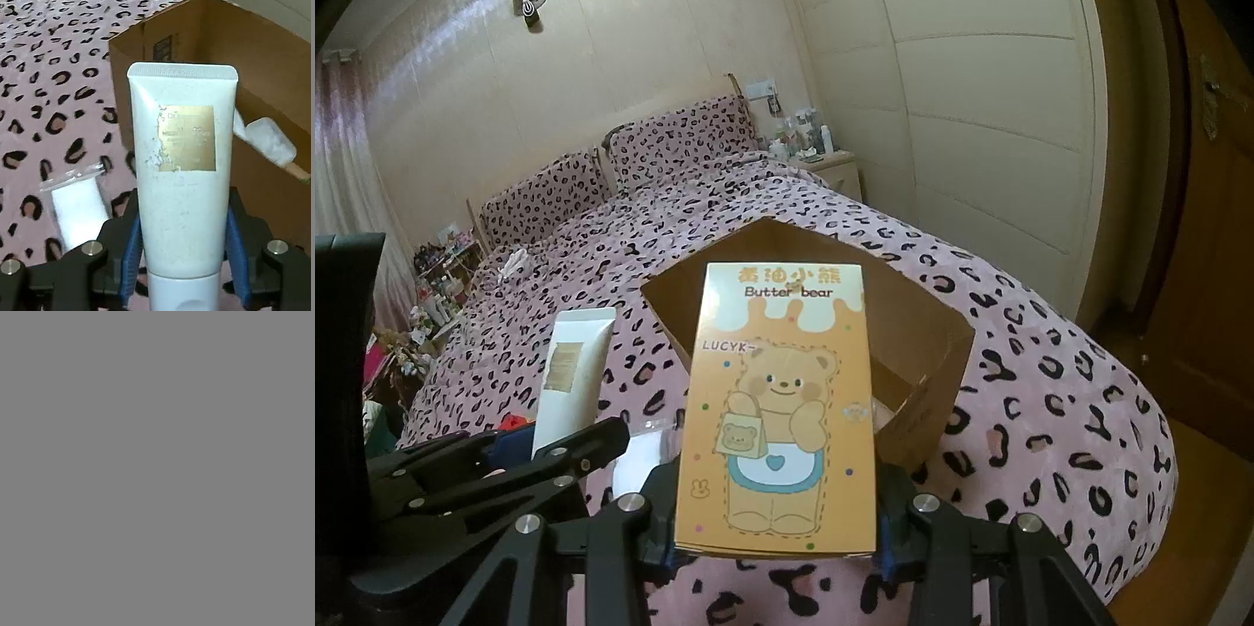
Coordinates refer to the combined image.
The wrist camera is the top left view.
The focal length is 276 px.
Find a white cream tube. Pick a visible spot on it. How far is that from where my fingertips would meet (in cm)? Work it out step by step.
Where the fingertips would meet: at (183, 195), depth ≈ 13.1 cm
White cream tube: at (181, 173), depth ≈ 9.4 cm
Ahead = object depth - fingertip depth = 9.4 - 13.1 = -3.7 cm
Right of the fingertips ≈ -0.1 cm
Down from the fingertips ≈ -1.7 cm
Straight-line distance = √(ahead² + right² + down²) = √((-3.7)² + (-0.1)² + (-1.7)²) = 4.1 cm
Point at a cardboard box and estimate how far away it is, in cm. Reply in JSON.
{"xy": [237, 57], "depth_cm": 32.4}
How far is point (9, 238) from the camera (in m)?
0.263
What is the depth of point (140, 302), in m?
0.242
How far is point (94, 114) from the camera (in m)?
0.383
